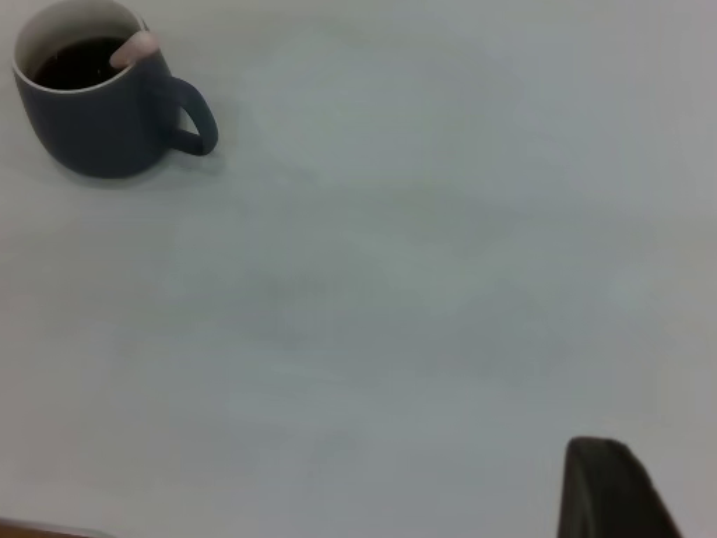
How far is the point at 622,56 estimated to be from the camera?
65.0 centimetres

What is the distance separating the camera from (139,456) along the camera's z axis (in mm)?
484

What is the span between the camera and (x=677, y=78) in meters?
0.64

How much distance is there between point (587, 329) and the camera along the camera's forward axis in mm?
534

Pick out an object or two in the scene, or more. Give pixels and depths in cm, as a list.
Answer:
- cup (97,111): 51.7 cm
- spoon (137,49): 51.6 cm

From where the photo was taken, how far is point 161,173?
1.915 ft

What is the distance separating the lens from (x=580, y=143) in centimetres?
60.8

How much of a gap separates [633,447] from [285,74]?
0.35 m

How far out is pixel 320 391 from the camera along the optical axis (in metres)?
0.51

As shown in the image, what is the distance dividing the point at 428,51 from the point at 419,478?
330 mm

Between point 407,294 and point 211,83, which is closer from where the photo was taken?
point 407,294

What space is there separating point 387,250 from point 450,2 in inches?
9.34

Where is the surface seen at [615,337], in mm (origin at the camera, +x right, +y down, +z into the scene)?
(159, 42, 532)

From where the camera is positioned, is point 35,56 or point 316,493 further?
point 35,56

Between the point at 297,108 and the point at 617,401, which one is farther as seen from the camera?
the point at 297,108

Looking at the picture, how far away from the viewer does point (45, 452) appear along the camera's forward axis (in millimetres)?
483

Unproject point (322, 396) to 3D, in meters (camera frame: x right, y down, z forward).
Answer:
(-0.022, 0.076, 0.506)

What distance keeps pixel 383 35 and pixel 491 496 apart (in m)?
0.36
